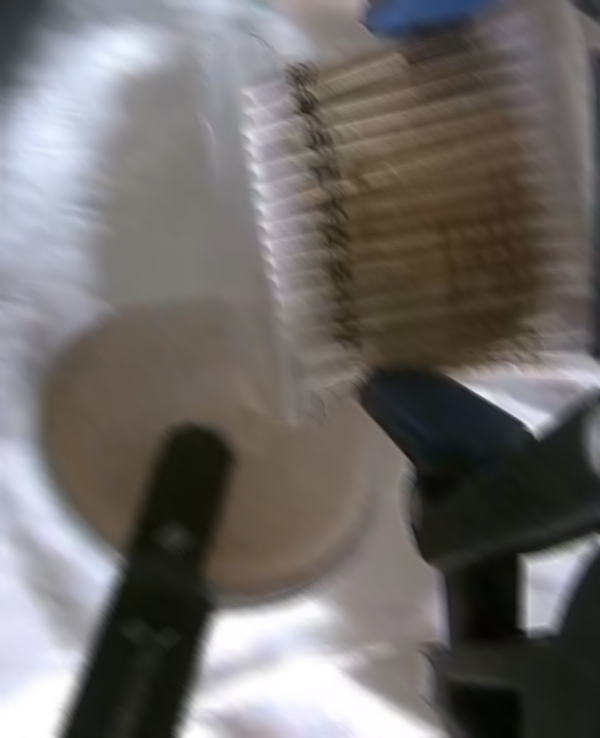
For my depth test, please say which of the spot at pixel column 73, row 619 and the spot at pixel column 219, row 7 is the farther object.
the spot at pixel column 73, row 619
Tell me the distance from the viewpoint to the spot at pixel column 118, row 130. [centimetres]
approx. 32.9 cm
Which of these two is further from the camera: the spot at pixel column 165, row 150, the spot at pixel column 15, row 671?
the spot at pixel column 15, row 671
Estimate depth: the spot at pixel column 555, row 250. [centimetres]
approx. 12.5 cm
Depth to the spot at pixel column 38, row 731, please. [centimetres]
approx. 40.6 cm
